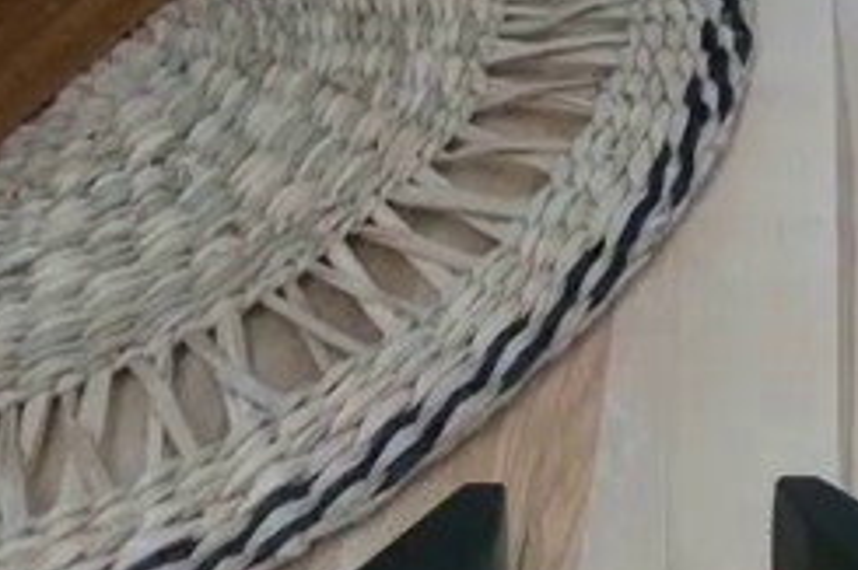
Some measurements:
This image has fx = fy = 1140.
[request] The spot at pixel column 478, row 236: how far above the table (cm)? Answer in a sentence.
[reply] Measured up from the table, the spot at pixel column 478, row 236 is at 0.0 cm.
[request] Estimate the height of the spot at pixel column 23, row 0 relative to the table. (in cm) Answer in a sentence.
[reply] The spot at pixel column 23, row 0 is 3.2 cm above the table.
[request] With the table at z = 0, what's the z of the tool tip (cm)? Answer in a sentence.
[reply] The tool tip's height over the table is 7.6 cm.
